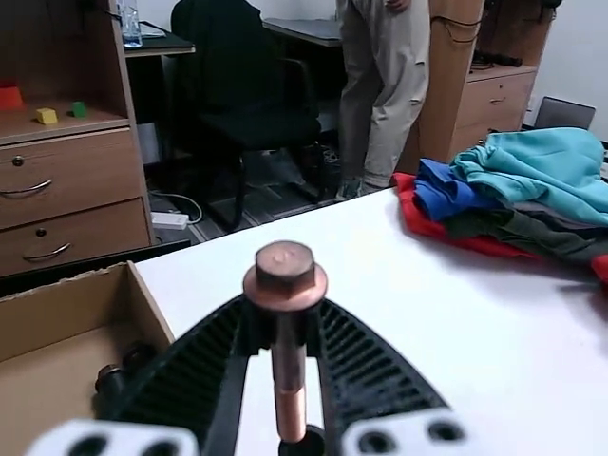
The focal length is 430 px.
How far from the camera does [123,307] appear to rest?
0.333 metres

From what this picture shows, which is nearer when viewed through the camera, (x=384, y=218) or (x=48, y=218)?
(x=384, y=218)

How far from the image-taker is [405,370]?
94 mm

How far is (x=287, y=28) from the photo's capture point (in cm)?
216.1

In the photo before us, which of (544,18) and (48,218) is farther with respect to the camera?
(544,18)

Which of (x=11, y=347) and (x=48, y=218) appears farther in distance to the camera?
(x=48, y=218)

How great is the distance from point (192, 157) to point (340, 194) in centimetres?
78.8

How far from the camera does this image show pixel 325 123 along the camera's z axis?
271.7 centimetres

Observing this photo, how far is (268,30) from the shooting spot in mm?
1968

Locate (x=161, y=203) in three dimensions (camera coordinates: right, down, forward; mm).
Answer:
(-659, -113, 1989)

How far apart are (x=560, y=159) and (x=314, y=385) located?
36.9cm

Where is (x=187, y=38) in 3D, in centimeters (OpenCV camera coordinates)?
(-46.3, -75.3, 170.9)

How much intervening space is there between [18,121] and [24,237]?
0.918ft

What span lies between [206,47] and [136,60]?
0.293m

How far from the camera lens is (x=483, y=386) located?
302mm

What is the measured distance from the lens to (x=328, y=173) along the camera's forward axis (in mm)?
2423

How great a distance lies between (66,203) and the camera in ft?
3.494

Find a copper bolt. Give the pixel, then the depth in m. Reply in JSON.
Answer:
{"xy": [285, 271], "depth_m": 0.111}
